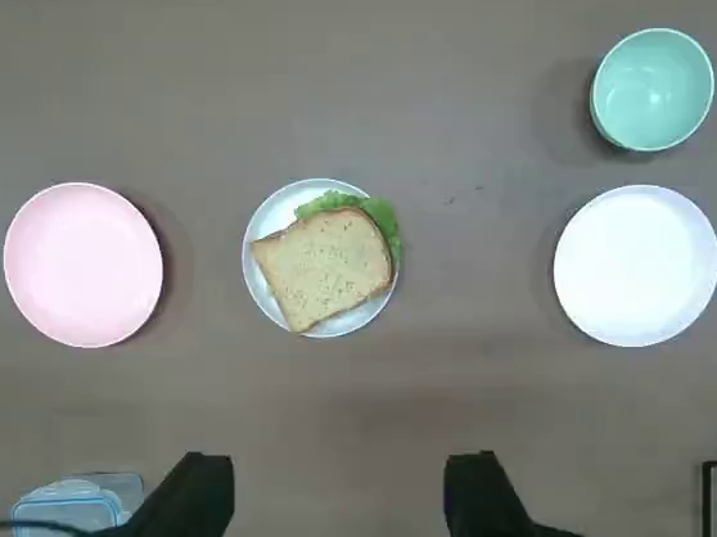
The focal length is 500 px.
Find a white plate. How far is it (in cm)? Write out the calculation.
Position in the image: (636, 255)
Edge pixels: (636, 185), (636, 346)
Apparent span = 346 - 185 = 161 px
Real span ≈ 18.4 cm
Depth = focal length * real span / apparent span = 500 * 18.4 / 161 = 57.1 cm
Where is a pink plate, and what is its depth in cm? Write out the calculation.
Position in the image: (82, 255)
Edge pixels: (23, 206), (141, 324)
Apparent span = sqrt((141 - 23)^2 + (324 - 206)^2) = 167 px
Real span ≈ 19.7 cm
Depth = focal length * real span / apparent span = 500 * 19.7 / 167 = 59.0 cm
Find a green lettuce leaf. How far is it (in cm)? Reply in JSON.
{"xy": [377, 207], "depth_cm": 55.0}
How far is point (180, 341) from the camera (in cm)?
62.6
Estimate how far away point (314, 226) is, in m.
0.533
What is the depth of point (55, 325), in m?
0.614
